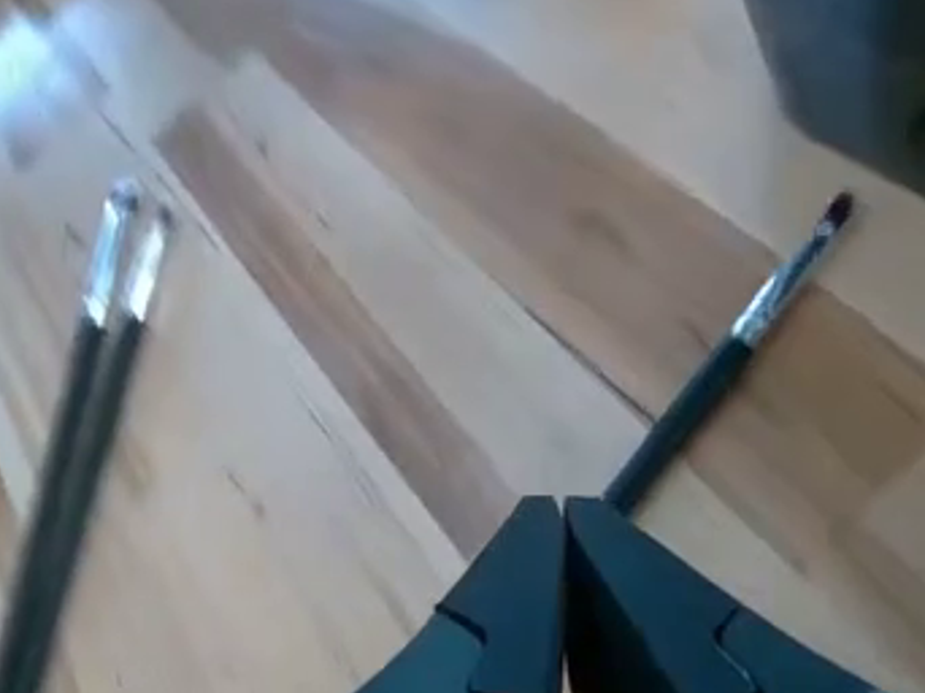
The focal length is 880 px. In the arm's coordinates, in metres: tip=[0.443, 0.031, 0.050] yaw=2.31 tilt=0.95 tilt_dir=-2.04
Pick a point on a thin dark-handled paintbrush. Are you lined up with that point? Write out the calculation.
Thin dark-handled paintbrush: at (707, 388)
Going straight down, the gripper lands at: (689, 620)
Error right in the image ≈ 0.009 m
Error up in the image ≈ 0.044 m
Image right, in the arm's axes = (cos(yaw), sin(yaw)) = (cos(2.31), sin(2.31)) = (-0.674, 0.739)
Image up, in the arm's axes = (-sin(yaw), cos(yaw)) = (-0.739, -0.674)
Move = error right × image right + error up × image up = 0.009 × (-0.674, 0.739) + 0.044 × (-0.739, -0.674) = (-0.039, -0.023) m
Goal = tip + move = (0.443, 0.031) + (-0.039, -0.023) = (0.404, 0.008) m
Distance to move = √((-0.039)² + (-0.023)²) = 0.045 m
Lined up (within 0.02 m)? 0.045 ≥ 0.02, so no
